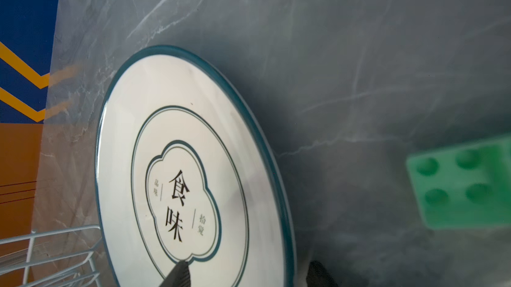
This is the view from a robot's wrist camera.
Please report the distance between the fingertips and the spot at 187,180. 7.0 centimetres
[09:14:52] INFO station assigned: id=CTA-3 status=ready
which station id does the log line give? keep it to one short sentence the station id in the log is CTA-3.
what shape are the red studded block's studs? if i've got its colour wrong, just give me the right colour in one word green
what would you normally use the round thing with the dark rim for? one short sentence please it's normally used for serving food.
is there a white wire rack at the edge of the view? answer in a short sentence yes, part of a white wire rack is showing at the edge.
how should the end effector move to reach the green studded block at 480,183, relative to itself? right by 6.5 centimetres, up by 5.5 centimetres and back by 1.4 centimetres
